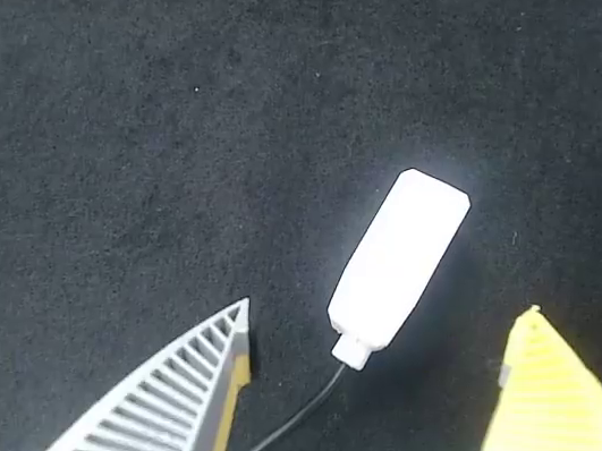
Question: In three-dimensional space, how far apart are the white corded block located at column 397, row 260 and the spot at pixel column 126, row 135?
Answer: 11.2 centimetres

Question: How far into the scene is the white corded block located at column 397, row 260, counting from the camera?
Answer: 13.5 centimetres

Question: Depth estimate for the spot at pixel column 591, row 230, please.
Answer: 16.3 centimetres

Question: Please determine whether the spot at pixel column 126, row 135 is closer to the camera than the spot at pixel column 422, row 380. Return a boolean.
Answer: False

Question: How far away does the spot at pixel column 553, row 100 sit from the point where this was shot?
Answer: 17.4 centimetres

Question: Any idea how far the spot at pixel column 144, row 442 is from the spot at pixel column 591, row 230?
Answer: 14.4 centimetres

